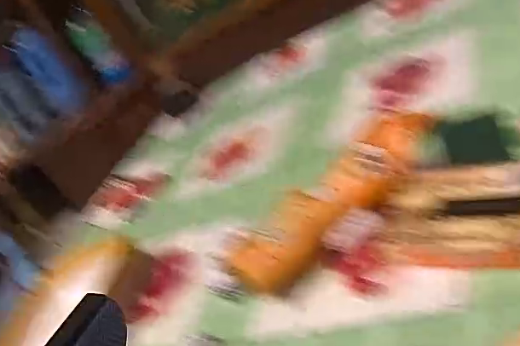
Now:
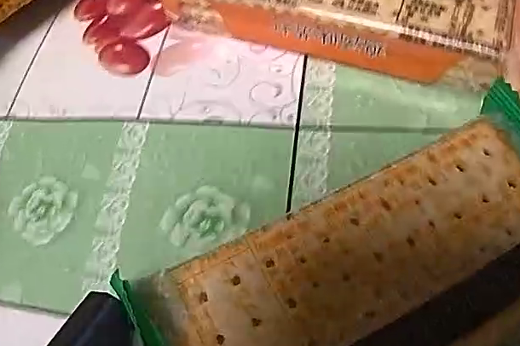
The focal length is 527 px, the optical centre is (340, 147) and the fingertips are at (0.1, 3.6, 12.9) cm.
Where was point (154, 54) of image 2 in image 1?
[379, 284]
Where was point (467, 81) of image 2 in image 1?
out of view
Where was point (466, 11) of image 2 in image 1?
out of view
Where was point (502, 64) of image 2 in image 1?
out of view
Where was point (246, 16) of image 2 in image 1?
[424, 255]
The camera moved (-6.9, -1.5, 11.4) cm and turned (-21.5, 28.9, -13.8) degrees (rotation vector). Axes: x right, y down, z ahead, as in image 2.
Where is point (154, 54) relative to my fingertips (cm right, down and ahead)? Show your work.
In image 1: (379, 284)
Lens distortion: too large to triangulate
Depth by eye ≈ 15.7 cm
Right of the camera ≈ -5.9 cm
Down from the camera ≈ -2.9 cm
Offset = (right, down, depth) − fingertips = (-5.9, -2.9, 15.7) − (0.1, 3.6, 12.9) = (-6.0, -6.5, 2.8) cm
Would the fingertips close on that exact spot? no
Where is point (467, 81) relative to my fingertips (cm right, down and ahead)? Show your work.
In image 1: out of view, so can't triangulate
Depth by eye ≈ 14.3 cm
Right of the camera = (x − centre x) × depth ÷ focal length = (467 − 340) × 14.3 ÷ 527 = 3.4 cm
Down from the camera = (y − centre y) × depth ÷ focal length = (81 − 147) × 14.3 ÷ 527 = -1.8 cm
Offset = (right, down, depth) − fingertips = (3.4, -1.8, 14.3) − (0.1, 3.6, 12.9) = (3.3, -5.4, 1.4) cm
Would the fingertips close on that exact spot? no
